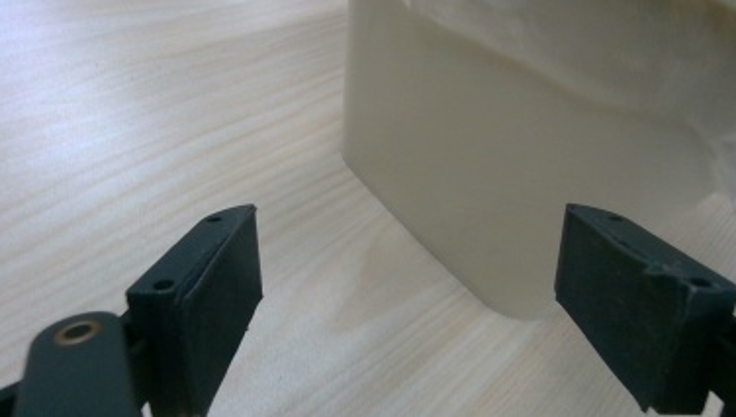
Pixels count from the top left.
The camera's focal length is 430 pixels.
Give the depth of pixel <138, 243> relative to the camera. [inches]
about 7.2in

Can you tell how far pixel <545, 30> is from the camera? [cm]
about 10.3cm

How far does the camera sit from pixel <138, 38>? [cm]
about 26.8cm

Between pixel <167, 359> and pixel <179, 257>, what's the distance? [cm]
about 1.7cm

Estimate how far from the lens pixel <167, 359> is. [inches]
about 2.7in

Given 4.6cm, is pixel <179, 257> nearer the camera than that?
no

